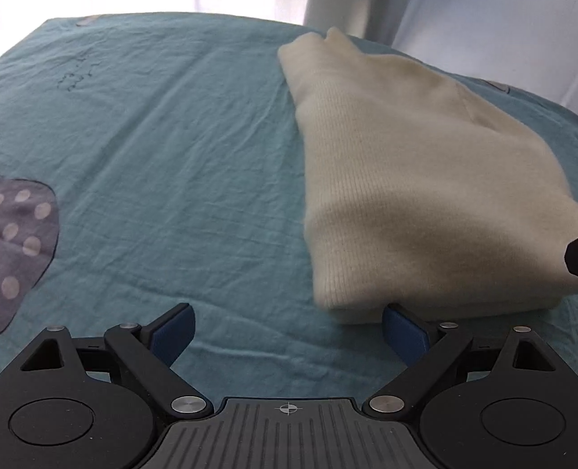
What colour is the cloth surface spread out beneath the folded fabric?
The cloth surface is teal.
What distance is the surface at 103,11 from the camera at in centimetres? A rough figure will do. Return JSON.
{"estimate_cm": 44}
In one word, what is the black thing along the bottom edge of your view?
Gripper
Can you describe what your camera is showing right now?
A folded piece of cream fabric lies on a teal cloth surface, with a black gripper along the bottom of the view and part of a purple, light-spotted shape at the left edge.
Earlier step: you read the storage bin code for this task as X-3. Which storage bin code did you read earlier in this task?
The storage bin code you read was X-3.
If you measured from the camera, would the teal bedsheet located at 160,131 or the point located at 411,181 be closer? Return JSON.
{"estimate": "point located at 411,181"}
